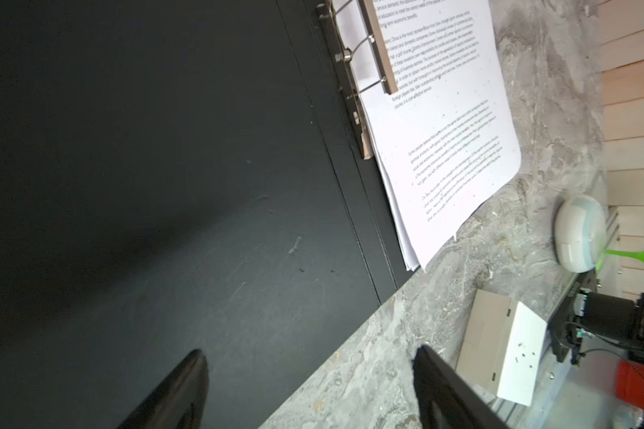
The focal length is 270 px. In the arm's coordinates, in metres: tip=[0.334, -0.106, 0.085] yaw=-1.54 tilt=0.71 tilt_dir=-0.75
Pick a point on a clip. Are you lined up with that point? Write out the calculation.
Clip: at (375, 33)
Going straight down, the gripper lands at: (240, 303)
Error right in the image ≈ 0.077 m
Error up in the image ≈ 0.156 m
Image right, in the arm's axes = (cos(yaw), sin(yaw)) = (cos(-1.54), sin(-1.54)) = (0.031, -1.000)
Image up, in the arm's axes = (-sin(yaw), cos(yaw)) = (1.000, 0.031)
Move = error right × image right + error up × image up = 0.077 × (0.031, -1.000) + 0.156 × (1.000, 0.031) = (0.158, -0.072) m
Target = tip + move = (0.334, -0.106) + (0.158, -0.072) = (0.492, -0.178) m
Distance to move = √(0.158² + (-0.072)²) = 0.174 m
Lined up (within 0.02 m)? 0.174 ≥ 0.02, so no
